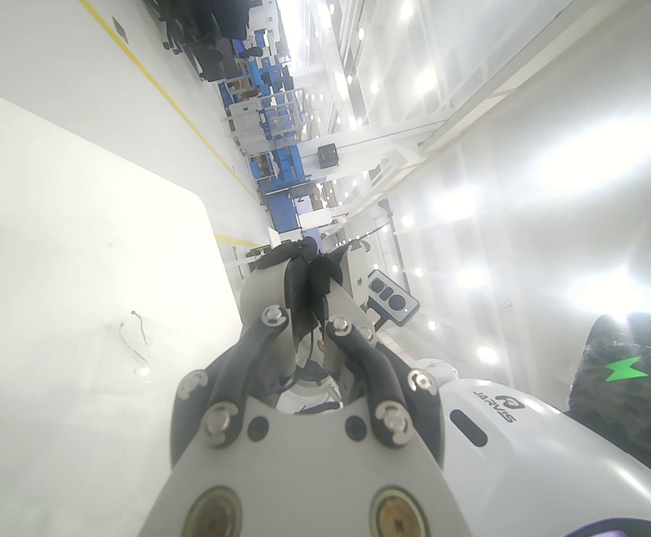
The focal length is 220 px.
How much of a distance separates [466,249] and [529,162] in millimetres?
1698

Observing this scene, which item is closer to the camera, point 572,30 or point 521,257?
point 572,30

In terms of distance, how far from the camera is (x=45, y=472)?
0.224 metres

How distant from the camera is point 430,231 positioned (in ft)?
17.172

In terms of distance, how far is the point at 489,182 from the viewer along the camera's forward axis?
3.938 m

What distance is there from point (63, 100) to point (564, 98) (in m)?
4.978

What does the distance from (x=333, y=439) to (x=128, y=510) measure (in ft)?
1.402

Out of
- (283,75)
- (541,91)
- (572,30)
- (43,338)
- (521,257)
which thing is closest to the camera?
(43,338)

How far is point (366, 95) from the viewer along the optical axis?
5421mm

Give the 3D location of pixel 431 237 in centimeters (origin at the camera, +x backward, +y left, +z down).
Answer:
(-524.1, -273.6, -67.1)

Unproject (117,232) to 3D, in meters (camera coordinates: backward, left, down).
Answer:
(-0.401, 0.345, -0.060)

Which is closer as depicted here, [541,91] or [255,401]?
[255,401]

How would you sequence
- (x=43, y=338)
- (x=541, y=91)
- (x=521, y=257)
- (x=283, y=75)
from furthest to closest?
(x=283, y=75)
(x=521, y=257)
(x=541, y=91)
(x=43, y=338)

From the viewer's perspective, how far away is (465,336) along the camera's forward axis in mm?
5018

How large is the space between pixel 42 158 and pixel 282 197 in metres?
5.832

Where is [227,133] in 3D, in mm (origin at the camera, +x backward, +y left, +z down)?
(-4459, 1690, -2617)

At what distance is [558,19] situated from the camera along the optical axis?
2.557m

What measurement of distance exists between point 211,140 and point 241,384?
420.8 cm

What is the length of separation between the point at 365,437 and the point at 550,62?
195.39 inches

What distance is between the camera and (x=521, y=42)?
9.801 feet

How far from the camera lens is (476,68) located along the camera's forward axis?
3.543 m

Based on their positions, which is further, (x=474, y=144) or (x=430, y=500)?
(x=474, y=144)

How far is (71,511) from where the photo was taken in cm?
23.5
